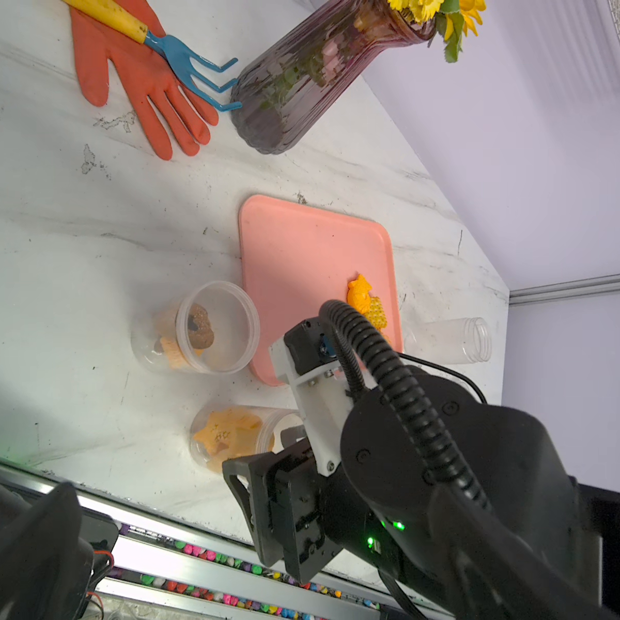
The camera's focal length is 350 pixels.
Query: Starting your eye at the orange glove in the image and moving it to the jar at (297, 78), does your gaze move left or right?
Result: right
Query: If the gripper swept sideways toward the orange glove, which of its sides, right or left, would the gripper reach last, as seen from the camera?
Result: left
